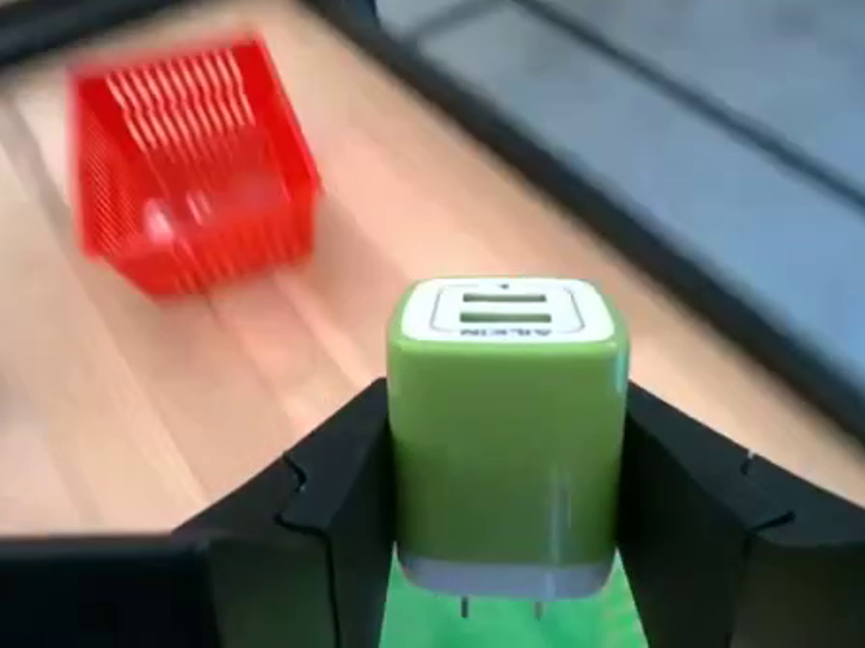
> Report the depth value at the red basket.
38.4 cm
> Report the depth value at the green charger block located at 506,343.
7.8 cm
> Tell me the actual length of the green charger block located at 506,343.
4.6 cm
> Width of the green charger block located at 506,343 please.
3.0 cm
